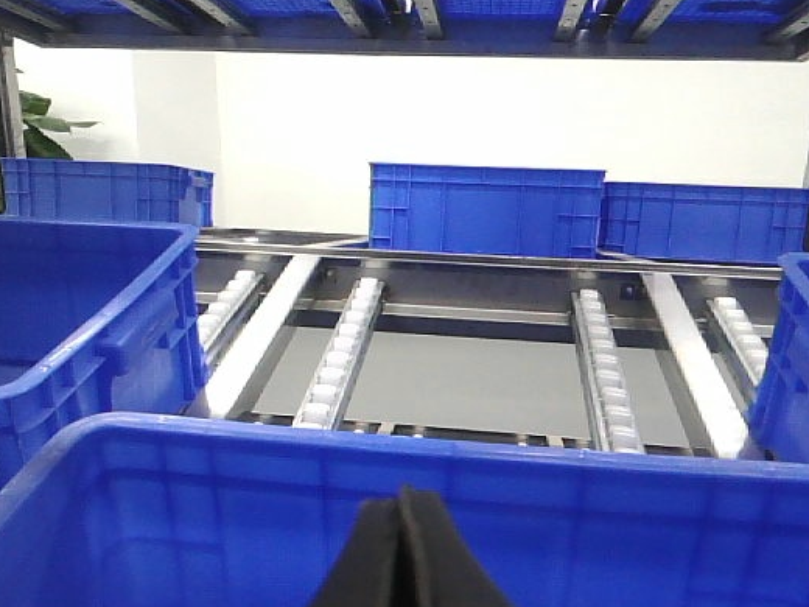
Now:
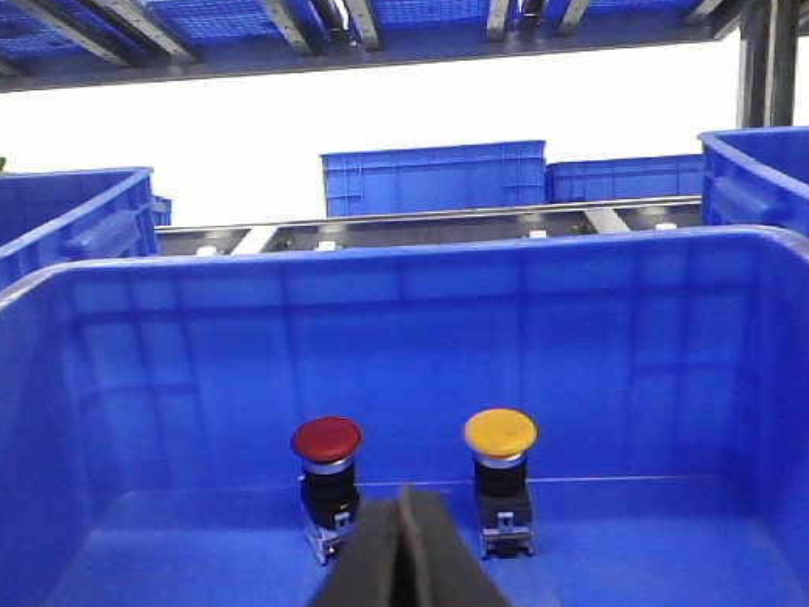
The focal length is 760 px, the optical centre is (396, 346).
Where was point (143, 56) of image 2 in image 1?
[197, 24]
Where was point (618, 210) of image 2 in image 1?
[676, 277]
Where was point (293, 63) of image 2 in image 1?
[349, 44]
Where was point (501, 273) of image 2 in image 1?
[559, 486]
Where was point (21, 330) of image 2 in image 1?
[45, 511]
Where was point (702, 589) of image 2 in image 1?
out of view
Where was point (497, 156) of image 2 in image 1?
[553, 182]
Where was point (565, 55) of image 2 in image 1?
[636, 61]
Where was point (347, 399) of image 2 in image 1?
hidden
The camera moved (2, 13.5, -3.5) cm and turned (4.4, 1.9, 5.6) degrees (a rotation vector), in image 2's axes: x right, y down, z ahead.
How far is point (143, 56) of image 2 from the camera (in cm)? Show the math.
Same point in image 1: (197, 24)
Lens distortion: small
Corrected for the turn = (197, 24) rotated by (-4.4, -1.9, -5.6) degrees = (149, 109)
Disparity in y = 109 − 56 = 53 px
Pixels from centre = 109 − 346 = -237 px
Depth = (focal length × move down − pixels from centre × move ahead) ÷ disparity = (760 × 13.5 − (-237) × (-3.5)) ÷ 53 = (10260 − 829.5) ÷ 53 = 9430.5 ÷ 53 = 177.9 cm
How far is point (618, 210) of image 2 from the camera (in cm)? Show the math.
Same point in image 1: (676, 277)
Lens distortion: small
Corrected for the turn = (676, 277) rotated by (-4.4, -1.9, -5.6) degrees = (641, 311)
Disparity in y = 311 − 210 = 101 px
Pixels from centre = 311 − 346 = -35 px
Depth = (focal length × move down − pixels from centre × move ahead) ÷ disparity = (760 × 13.5 − (-35) × (-3.5)) ÷ 101 = (10260 − 122.5) ÷ 101 = 10137.5 ÷ 101 = 100.4 cm
